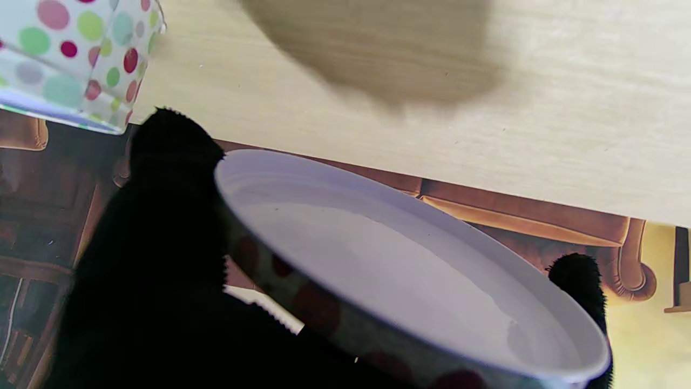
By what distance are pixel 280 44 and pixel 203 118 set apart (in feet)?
1.108

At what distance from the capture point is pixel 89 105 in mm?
129

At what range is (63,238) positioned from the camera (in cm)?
72.7

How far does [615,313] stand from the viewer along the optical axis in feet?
1.672

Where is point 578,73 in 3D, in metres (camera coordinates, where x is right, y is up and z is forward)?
(0.101, 0.055, 0.132)

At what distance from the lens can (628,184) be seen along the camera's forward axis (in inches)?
10.71

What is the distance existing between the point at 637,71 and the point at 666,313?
24.07 inches

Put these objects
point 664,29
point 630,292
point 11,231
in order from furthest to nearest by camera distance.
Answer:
point 11,231
point 630,292
point 664,29

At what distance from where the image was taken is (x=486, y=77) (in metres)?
0.153

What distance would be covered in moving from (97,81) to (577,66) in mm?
211

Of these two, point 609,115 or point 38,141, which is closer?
point 609,115

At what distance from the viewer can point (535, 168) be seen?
292 millimetres

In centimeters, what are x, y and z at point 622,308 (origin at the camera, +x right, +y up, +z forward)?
(46.9, -19.8, 50.8)

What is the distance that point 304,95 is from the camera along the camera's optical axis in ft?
0.805

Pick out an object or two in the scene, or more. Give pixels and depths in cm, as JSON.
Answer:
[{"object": "box", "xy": [75, 54], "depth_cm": 11.7}]

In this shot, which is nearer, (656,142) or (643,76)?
(643,76)

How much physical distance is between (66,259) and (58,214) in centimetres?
11.6

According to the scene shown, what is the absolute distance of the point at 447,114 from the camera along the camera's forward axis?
20.9 centimetres
